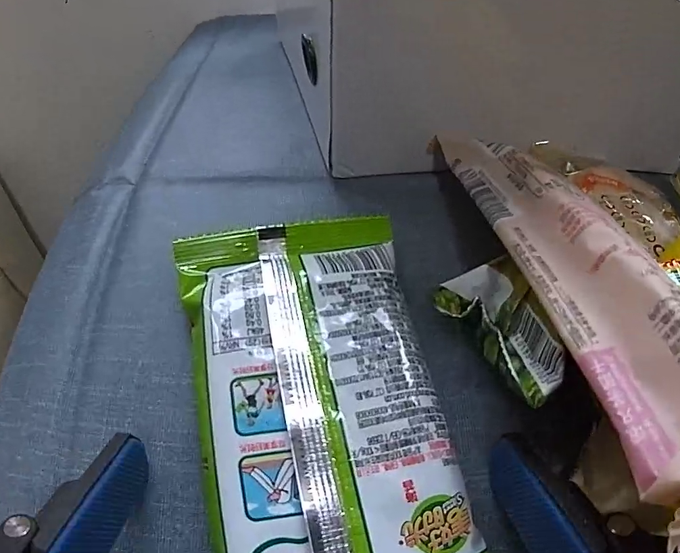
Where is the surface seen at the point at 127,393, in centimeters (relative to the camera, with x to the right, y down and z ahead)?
(-6.8, 3.6, 11.7)

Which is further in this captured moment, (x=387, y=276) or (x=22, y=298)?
(x=22, y=298)

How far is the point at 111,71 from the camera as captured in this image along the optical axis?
397mm

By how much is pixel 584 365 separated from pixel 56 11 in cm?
55.1

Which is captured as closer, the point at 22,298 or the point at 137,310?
the point at 137,310

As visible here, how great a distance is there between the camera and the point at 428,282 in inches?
5.88

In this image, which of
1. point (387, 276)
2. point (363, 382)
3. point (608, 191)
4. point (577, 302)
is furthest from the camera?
point (608, 191)

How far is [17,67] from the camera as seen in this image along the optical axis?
0.357 m

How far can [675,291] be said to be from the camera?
0.064m

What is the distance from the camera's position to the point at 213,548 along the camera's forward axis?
8.4 centimetres

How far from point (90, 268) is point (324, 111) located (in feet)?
0.386

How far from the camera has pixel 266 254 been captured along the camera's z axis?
14.0 cm

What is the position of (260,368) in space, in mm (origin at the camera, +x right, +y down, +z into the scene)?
(-22, 25, 110)

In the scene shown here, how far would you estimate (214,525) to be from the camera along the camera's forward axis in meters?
0.086

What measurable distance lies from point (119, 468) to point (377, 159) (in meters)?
0.154

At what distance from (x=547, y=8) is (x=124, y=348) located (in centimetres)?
20.7

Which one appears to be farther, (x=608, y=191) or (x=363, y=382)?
(x=608, y=191)

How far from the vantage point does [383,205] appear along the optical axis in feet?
0.568

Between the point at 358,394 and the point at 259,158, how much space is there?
130 mm

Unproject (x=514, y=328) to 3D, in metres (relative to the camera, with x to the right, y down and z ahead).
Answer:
(0.048, 0.014, 0.107)

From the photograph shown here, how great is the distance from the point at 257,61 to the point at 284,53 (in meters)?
0.023

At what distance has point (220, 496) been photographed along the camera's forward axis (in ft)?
0.289

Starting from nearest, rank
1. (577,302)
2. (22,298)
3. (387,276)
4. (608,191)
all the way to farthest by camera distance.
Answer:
(577,302)
(387,276)
(608,191)
(22,298)
